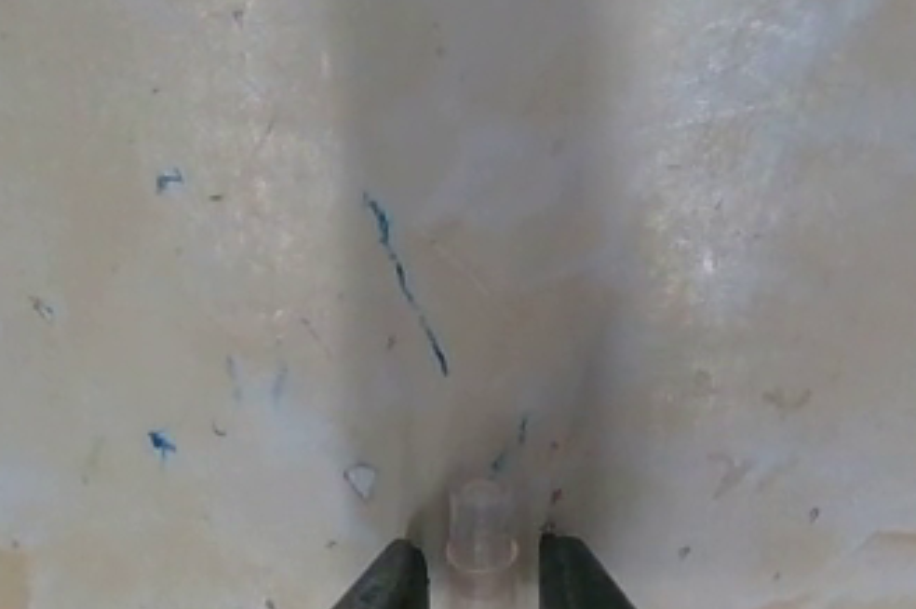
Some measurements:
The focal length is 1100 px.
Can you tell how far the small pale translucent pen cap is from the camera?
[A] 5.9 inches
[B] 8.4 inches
A

